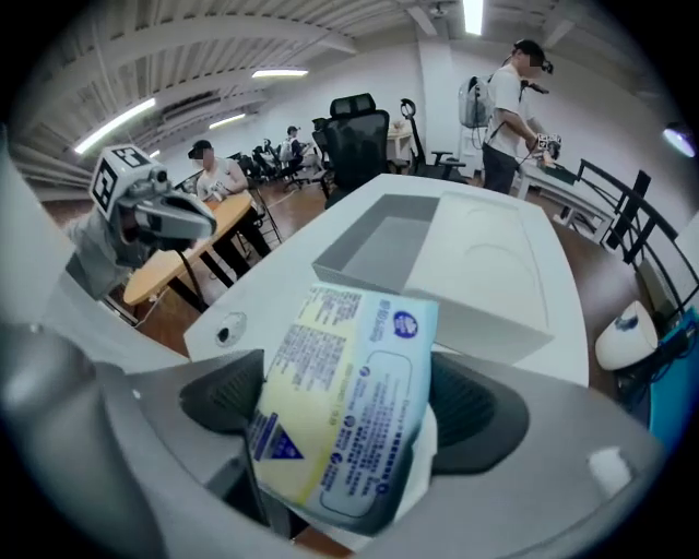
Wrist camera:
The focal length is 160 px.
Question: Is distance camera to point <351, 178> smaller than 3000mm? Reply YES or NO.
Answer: YES

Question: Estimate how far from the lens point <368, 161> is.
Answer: Roughly 1131mm.

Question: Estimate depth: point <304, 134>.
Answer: Its depth is about 3381mm.

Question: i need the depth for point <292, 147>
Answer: The depth is 2756mm.

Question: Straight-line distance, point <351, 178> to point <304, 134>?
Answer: ~3691mm

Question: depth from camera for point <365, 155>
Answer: 1111mm.

